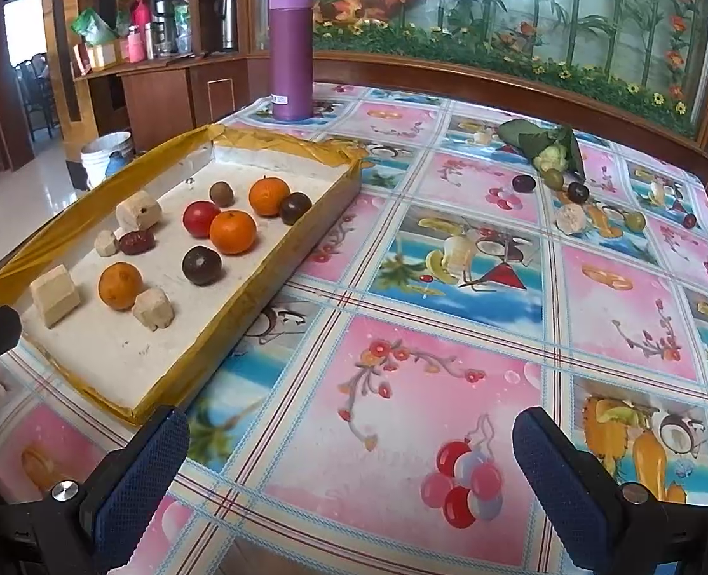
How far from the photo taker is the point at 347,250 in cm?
29.8

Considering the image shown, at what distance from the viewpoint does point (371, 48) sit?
121.6cm

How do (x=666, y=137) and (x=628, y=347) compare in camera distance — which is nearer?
(x=628, y=347)

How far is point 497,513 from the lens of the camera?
5.92 inches

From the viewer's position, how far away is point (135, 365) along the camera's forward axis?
202mm

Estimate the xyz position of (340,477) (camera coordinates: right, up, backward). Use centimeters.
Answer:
(-0.6, -8.7, -16.5)

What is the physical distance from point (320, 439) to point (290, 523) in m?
0.045

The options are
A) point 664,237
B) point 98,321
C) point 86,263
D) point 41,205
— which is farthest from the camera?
point 41,205

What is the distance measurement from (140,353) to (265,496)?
0.388 feet

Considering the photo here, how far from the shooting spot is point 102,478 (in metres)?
0.063

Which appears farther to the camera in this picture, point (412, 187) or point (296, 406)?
point (412, 187)

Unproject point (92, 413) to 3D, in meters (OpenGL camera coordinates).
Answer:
(-0.145, -0.070, -0.173)

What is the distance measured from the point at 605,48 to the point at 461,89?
0.581m

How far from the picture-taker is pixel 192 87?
131.6cm

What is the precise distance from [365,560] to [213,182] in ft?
1.156

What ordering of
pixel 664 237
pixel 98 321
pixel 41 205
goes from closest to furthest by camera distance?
pixel 98 321
pixel 664 237
pixel 41 205

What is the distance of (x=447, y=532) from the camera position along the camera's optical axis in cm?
14.4

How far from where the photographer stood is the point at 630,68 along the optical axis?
96.7 centimetres

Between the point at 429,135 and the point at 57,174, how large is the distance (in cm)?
301.6

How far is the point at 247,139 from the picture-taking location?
0.376 m

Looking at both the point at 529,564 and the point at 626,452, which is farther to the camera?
the point at 626,452

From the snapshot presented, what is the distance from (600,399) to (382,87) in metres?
1.324

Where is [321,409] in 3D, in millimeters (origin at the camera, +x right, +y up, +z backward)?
(-16, -62, -193)
